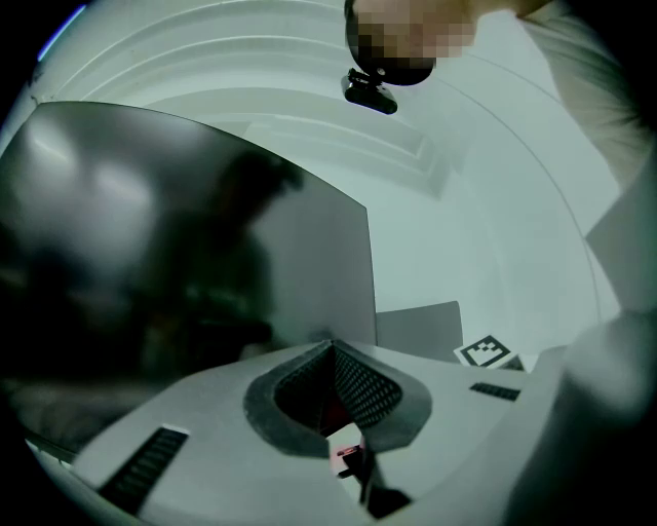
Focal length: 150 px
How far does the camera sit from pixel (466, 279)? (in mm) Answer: It's roughly 529 millimetres from the lens.
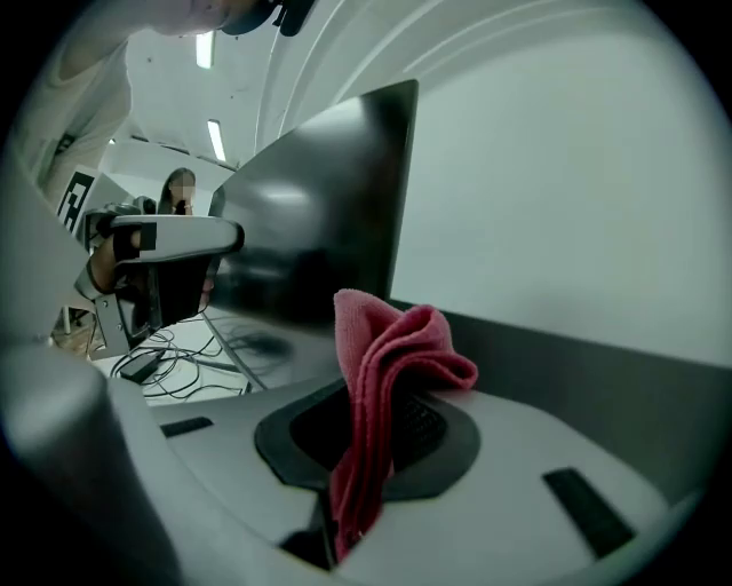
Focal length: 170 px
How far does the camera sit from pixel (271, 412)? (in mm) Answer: It's roughly 51 millimetres from the lens.
